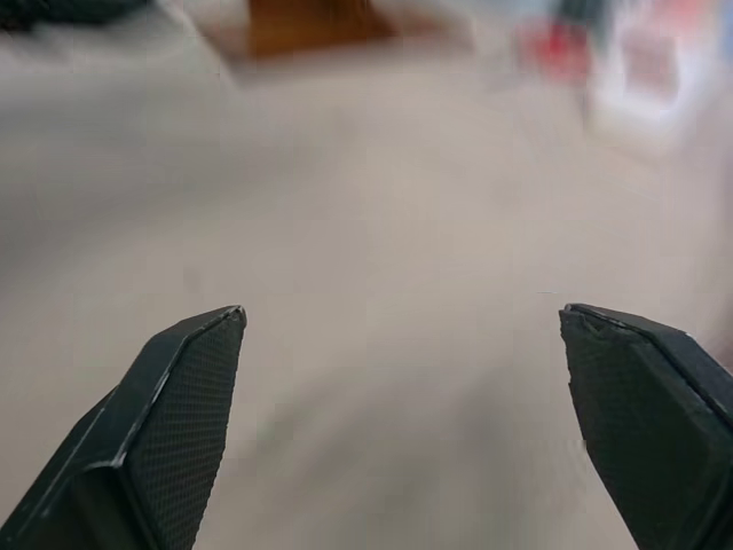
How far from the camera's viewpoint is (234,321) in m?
0.100

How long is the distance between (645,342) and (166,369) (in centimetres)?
7.6

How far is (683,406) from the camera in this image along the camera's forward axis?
0.062 meters

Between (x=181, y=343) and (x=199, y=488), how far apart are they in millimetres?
25

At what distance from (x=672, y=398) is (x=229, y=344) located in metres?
0.079

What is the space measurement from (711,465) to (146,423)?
0.242 feet

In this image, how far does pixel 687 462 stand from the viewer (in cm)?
6.0

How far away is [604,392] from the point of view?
0.265 feet

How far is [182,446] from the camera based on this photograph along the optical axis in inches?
2.72

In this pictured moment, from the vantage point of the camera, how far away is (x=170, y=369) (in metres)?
0.068

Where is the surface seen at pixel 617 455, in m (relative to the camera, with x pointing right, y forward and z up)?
(0.044, 0.076, -0.031)

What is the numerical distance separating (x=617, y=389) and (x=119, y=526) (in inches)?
3.09

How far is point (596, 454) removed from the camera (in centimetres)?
8.4

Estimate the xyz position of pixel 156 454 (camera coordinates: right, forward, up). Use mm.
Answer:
(-28, 62, -25)

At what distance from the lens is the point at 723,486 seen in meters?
0.055

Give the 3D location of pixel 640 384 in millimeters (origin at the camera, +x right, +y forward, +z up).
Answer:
(44, 70, -17)

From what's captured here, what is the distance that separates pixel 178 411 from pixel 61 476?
16 mm

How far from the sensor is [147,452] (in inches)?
2.36
